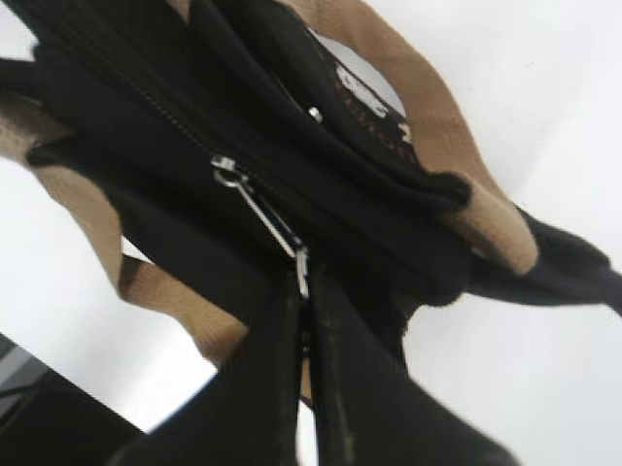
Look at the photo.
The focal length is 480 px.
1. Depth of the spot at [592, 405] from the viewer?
31.7 cm
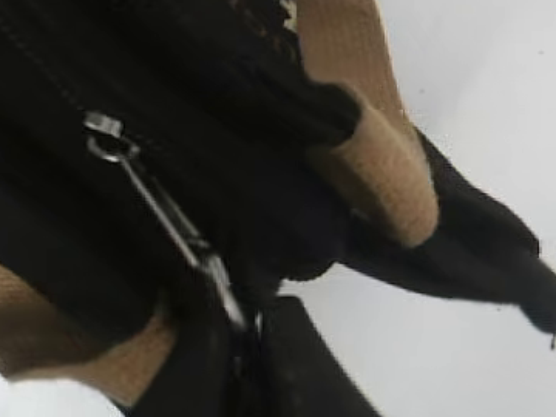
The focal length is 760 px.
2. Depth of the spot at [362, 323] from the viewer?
34.3 cm
